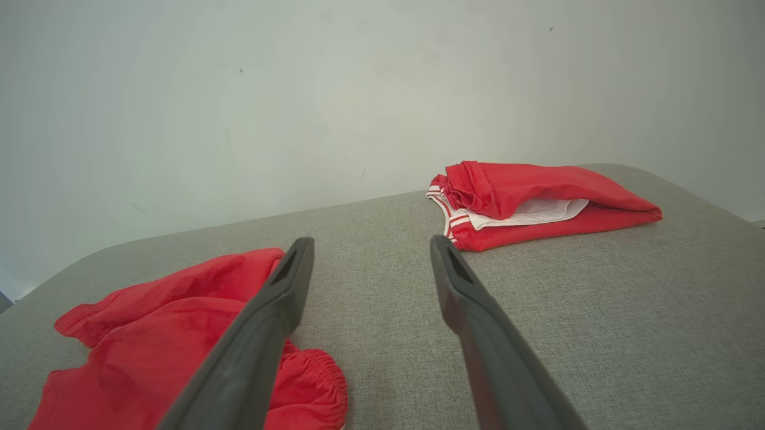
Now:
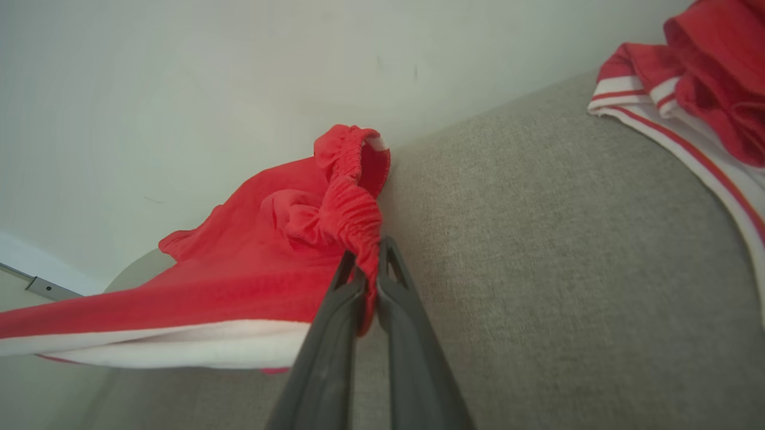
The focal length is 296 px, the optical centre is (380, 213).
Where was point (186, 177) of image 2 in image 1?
[202, 211]
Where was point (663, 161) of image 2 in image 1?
[438, 210]
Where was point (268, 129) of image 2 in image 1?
[274, 190]
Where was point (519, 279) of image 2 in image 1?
[381, 236]
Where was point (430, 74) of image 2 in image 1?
[376, 178]
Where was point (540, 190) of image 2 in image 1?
[399, 216]
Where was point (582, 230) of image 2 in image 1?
[405, 225]
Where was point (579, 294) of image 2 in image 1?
[397, 238]
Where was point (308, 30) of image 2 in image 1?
[316, 143]
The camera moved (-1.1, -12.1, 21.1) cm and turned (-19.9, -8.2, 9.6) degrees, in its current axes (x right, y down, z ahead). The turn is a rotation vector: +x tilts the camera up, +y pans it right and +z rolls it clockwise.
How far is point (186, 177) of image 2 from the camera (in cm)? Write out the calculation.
Same point in image 1: (202, 211)
Lens distortion: small
Without the rotation = (202, 211) rotated by (19.9, 8.2, -9.6) degrees = (243, 135)
Disparity in x = 243 − 186 = 57 px
Pixels from centre = 243 − 380 = -137 px
Depth = (focal length × move right − pixels from centre × move ahead) / disparity = (296 × (-1.1) − (-137) × 21.1) / 57 = (-325.6 − (-2890.7)) / 57 = 2565.1 / 57 = 45.0 cm
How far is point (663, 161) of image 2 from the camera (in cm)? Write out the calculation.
Same point in image 1: (438, 210)
Lens distortion: too large to triangulate
Depth by eye ≈ 12.3 cm
